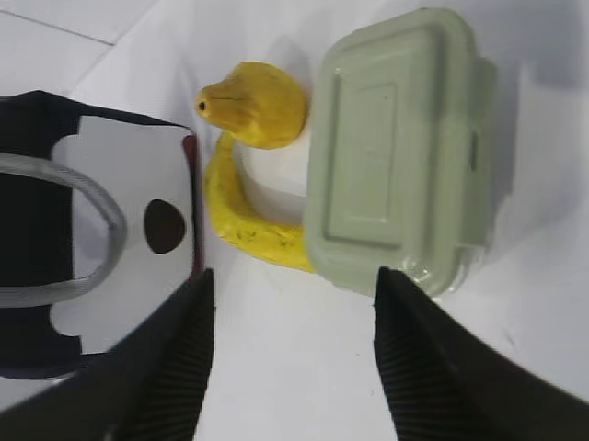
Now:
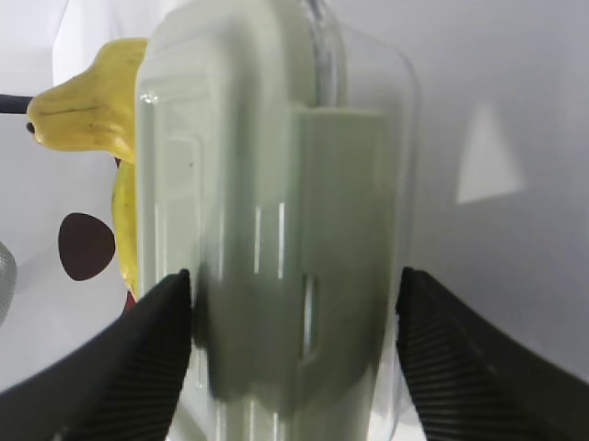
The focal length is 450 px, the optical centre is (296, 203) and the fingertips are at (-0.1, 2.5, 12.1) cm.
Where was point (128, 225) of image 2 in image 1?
[224, 198]
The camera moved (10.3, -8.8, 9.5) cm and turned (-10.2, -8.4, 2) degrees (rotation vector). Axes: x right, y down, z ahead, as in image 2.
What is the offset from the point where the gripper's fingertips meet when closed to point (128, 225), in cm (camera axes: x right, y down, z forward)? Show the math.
Same point in image 1: (224, 198)
Lens distortion: small
With the camera's turn undone = (224, 198) rotated by (10.2, 8.4, -2) degrees = (289, 119)
Disparity in x = 289 - 128 = 161 px
Pixels from centre = 289 - 296 = -7 px
Depth = (focal length * move right - pixels from centre * move ahead) / disparity = (450 * 10.3 - (-7) * 9.5) / 161 = (4635 - (-66.5)) / 161 = 4701.5 / 161 = 29.2 cm
Right of the camera = (x - centre x) * depth / focal length = (128 - 296) * 29.2 / 450 = -10.9 cm
Down from the camera = (y - centre y) * depth / focal length = (225 - 203) * 29.2 / 450 = 1.4 cm
From the fingertips = (right, down, depth) - fingertips = (-10.9, 1.4, 29.2) - (-0.1, 2.5, 12.1) = (-10.8, -1.1, 17.1) cm
Between the fingers? no
